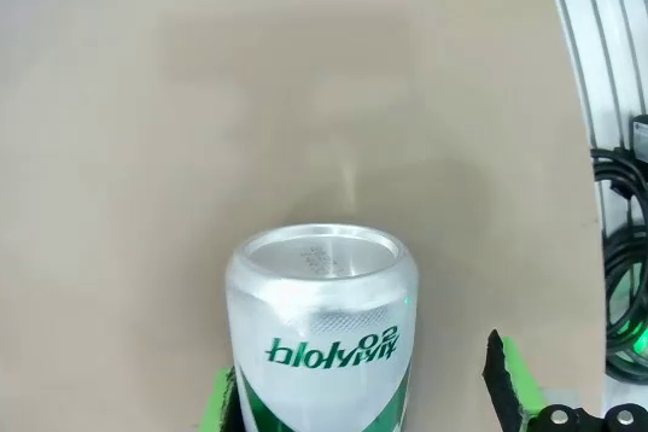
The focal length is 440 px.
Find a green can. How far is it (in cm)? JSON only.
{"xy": [317, 368], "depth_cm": 9.6}
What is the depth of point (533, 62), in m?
0.129
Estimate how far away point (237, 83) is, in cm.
12.0
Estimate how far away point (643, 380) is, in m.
0.309
